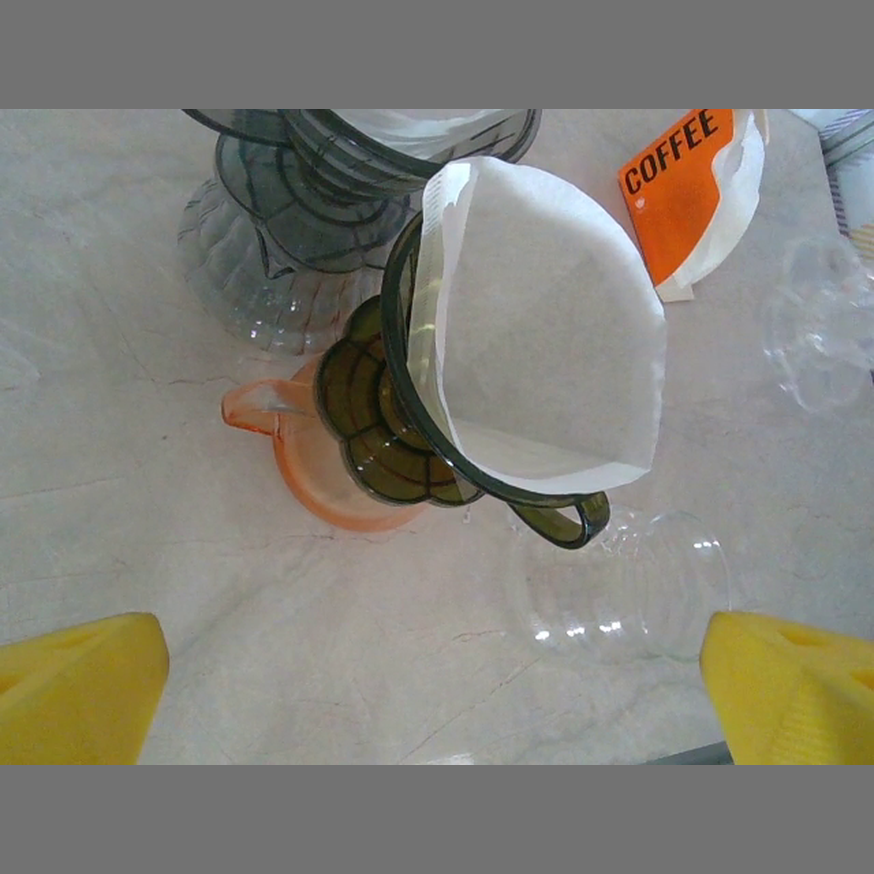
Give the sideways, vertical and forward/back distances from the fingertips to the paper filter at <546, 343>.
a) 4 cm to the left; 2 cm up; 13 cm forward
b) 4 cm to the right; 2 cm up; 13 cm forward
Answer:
b
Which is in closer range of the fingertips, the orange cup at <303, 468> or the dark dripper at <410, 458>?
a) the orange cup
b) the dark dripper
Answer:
b
